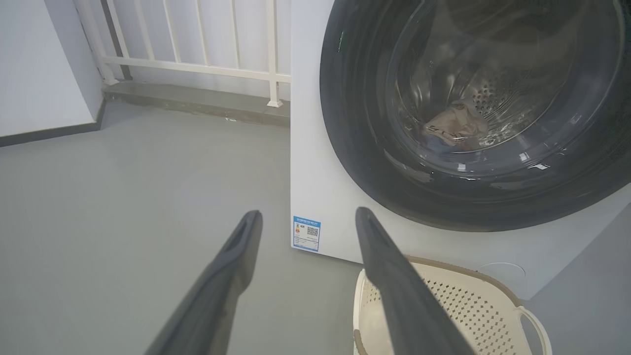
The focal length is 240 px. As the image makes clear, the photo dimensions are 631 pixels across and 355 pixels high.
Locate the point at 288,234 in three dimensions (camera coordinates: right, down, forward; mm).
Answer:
(-82, 133, 703)

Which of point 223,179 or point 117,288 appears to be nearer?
point 117,288

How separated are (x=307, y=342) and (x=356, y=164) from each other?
36.6 cm

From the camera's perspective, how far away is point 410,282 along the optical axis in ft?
0.208

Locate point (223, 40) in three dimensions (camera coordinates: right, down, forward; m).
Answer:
(-0.466, -0.748, 1.181)

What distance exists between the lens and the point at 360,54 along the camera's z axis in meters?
0.330

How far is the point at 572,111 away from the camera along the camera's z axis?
33.6 cm

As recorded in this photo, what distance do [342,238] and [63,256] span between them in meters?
0.737

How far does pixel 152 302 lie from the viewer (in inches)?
20.53

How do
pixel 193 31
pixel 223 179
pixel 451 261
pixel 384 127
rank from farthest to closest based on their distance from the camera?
pixel 193 31 > pixel 223 179 > pixel 451 261 > pixel 384 127

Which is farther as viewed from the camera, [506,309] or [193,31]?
[193,31]

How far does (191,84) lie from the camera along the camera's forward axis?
1.433 metres

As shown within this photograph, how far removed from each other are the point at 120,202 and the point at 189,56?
912 millimetres

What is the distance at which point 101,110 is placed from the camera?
4.276 ft

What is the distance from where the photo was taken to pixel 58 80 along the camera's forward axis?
3.373 ft

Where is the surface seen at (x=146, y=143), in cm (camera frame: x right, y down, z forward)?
(-81.1, -22.0, 112.1)

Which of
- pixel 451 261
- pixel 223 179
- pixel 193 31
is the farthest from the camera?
pixel 193 31

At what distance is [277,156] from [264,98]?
501 mm

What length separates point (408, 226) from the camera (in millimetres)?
498

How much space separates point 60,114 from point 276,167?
3.683ft

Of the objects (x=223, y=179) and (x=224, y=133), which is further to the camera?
(x=224, y=133)

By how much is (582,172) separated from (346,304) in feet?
1.565

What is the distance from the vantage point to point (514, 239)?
45.6 centimetres
